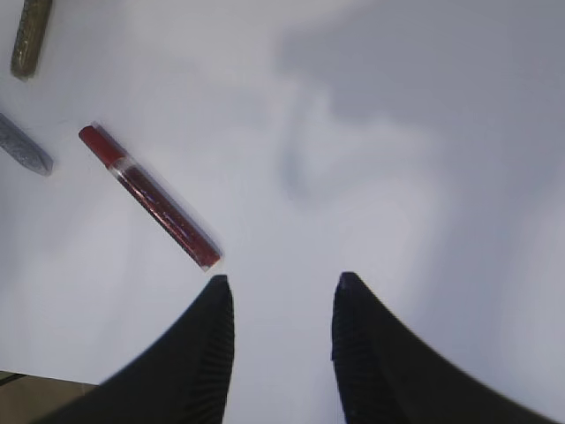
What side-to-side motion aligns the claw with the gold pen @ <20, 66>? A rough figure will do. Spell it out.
Eighteen centimetres to the left.
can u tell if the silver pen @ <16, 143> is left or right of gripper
Left.
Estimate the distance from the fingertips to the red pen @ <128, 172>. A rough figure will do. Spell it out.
Twenty-one centimetres.
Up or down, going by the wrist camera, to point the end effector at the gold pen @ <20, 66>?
Up.
